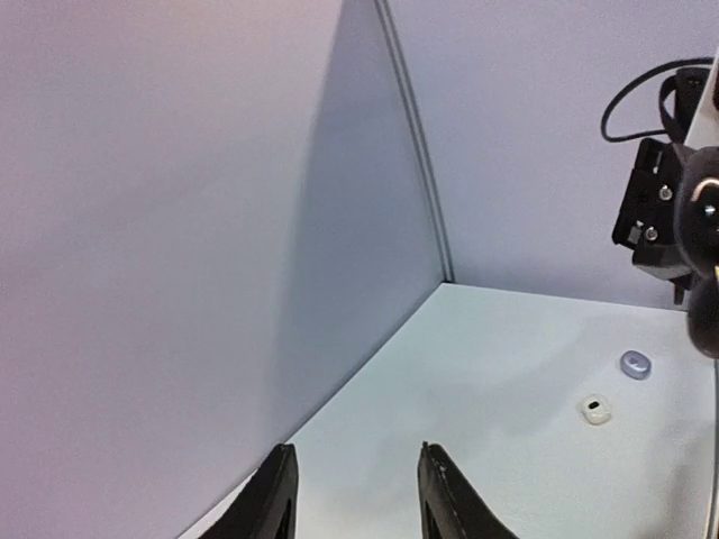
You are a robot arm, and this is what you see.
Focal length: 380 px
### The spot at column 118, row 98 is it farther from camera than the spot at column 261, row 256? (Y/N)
N

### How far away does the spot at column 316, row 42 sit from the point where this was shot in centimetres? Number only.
65.6

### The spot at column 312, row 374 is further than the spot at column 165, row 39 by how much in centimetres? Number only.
27.5

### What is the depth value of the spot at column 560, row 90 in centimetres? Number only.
64.9

